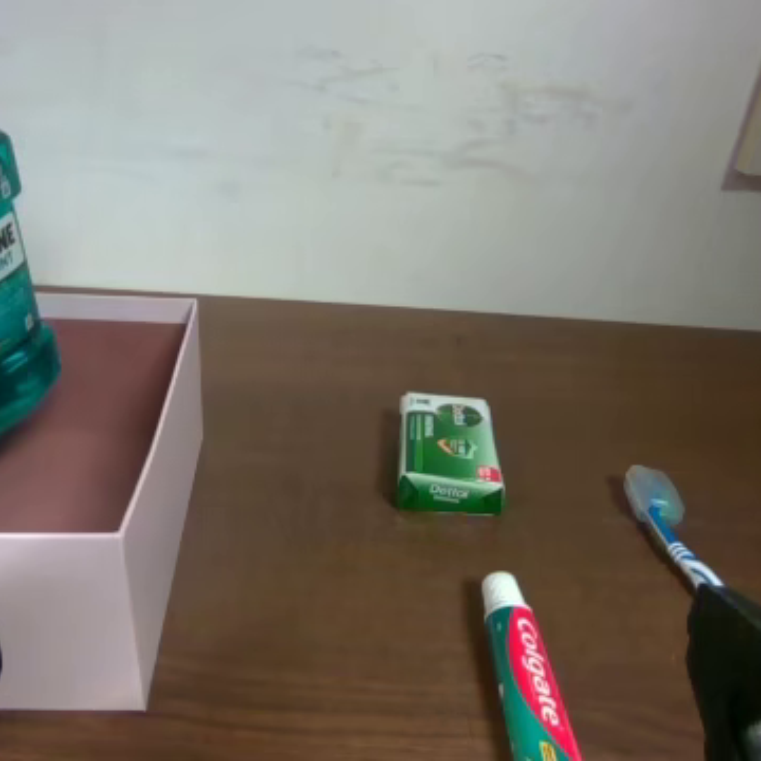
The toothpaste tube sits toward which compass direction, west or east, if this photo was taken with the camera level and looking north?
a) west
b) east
b
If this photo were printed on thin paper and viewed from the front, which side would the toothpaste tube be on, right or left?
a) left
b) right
b
